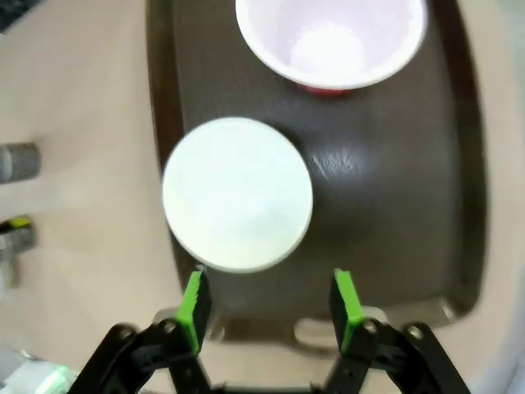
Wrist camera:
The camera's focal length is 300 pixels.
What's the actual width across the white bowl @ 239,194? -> 11.2 cm
